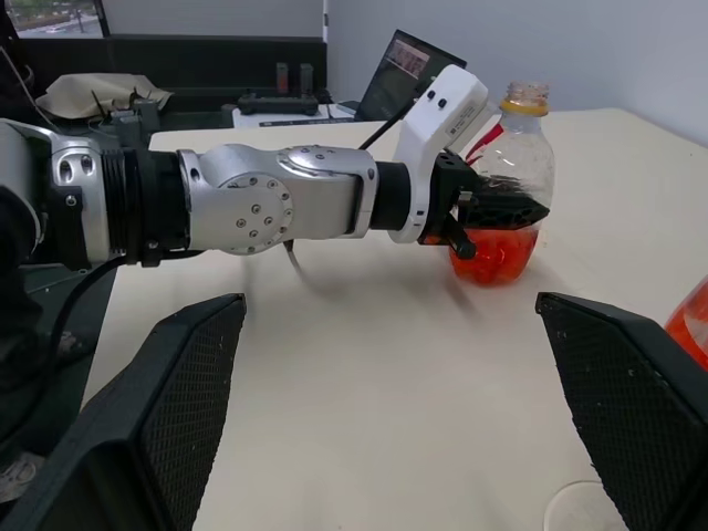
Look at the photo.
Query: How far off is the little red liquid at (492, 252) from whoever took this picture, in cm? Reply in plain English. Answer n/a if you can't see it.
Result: The range from the camera to the little red liquid at (492, 252) is 34cm.
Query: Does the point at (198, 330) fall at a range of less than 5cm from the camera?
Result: nope
